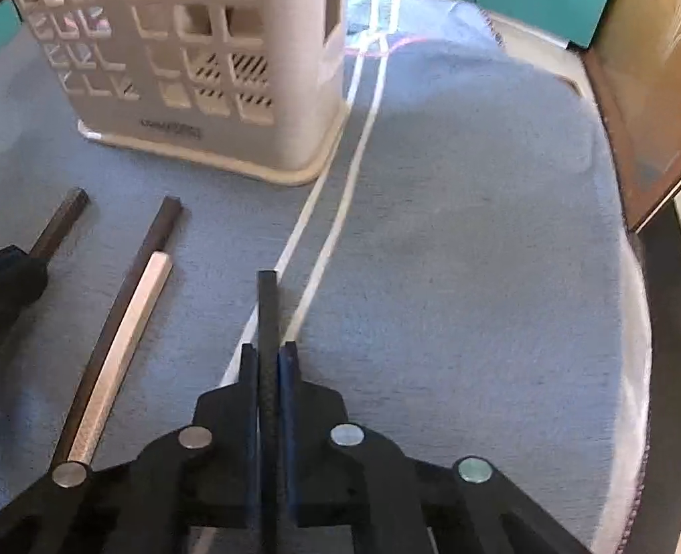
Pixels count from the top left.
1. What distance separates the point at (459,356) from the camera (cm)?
13.0 cm
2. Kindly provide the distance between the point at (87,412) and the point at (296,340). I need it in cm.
7.3 cm
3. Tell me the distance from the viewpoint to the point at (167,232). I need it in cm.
14.2 cm
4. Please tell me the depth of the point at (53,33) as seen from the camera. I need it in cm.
11.2 cm
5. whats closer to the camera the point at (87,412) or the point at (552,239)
The point at (87,412)
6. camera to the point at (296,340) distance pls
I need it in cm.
12.9 cm
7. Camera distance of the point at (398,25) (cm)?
20.7 cm
